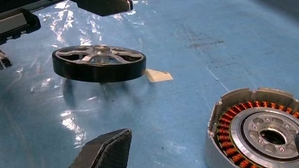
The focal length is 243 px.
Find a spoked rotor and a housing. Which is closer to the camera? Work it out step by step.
Spoked rotor: at (99, 62), depth ≈ 20.3 cm
Housing: at (262, 142), depth ≈ 15.1 cm
Depths: 15.1 < 20.3
Closer: housing
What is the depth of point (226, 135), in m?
0.159
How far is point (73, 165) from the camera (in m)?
0.070
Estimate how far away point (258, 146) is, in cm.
14.8
